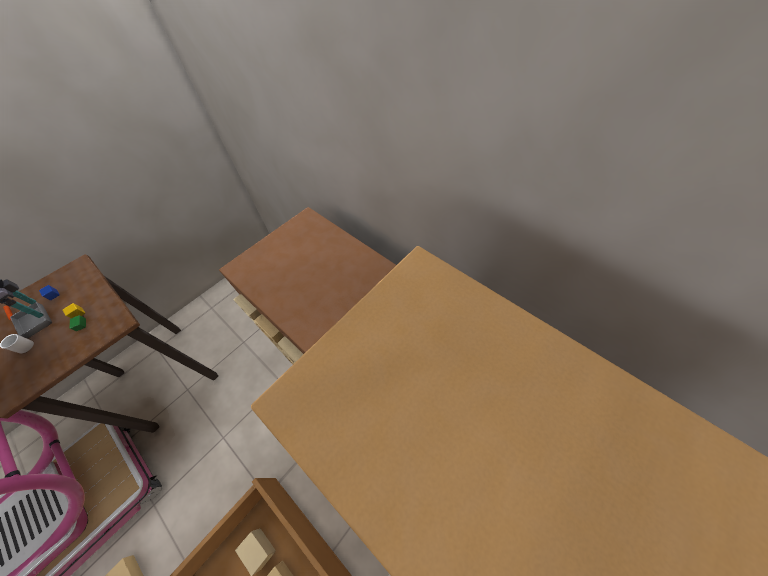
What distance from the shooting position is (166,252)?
1.871 meters

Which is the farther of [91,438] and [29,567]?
[91,438]

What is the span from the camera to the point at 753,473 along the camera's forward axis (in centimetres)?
33.9

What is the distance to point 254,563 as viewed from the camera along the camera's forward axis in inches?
51.06

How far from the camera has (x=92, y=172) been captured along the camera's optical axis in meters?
1.399

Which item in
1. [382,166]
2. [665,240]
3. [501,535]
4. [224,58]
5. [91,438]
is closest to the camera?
[501,535]

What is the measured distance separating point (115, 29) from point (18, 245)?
3.467 feet

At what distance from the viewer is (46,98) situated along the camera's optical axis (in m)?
1.175

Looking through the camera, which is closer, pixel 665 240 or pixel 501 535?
pixel 501 535

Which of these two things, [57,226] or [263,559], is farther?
[57,226]

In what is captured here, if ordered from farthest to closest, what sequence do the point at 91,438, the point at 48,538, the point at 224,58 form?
the point at 91,438 → the point at 48,538 → the point at 224,58

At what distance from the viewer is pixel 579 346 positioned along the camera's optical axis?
42.9cm

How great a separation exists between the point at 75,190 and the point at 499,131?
6.190 ft

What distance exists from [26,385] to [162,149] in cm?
121.5

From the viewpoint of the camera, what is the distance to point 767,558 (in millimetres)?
300

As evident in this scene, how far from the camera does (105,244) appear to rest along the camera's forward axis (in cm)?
159.7

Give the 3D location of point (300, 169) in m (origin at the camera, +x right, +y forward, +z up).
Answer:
(-0.382, 1.329, 0.541)

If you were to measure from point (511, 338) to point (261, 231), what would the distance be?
2315 millimetres

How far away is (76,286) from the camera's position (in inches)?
53.29

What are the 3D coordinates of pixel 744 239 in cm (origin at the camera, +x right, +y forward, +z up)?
(58.5, 47.2, 7.9)

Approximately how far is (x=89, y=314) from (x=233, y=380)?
83.5 cm

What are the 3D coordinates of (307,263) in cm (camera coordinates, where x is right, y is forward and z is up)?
(-29.1, 110.4, 9.3)

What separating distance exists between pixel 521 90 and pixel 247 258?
1012 mm
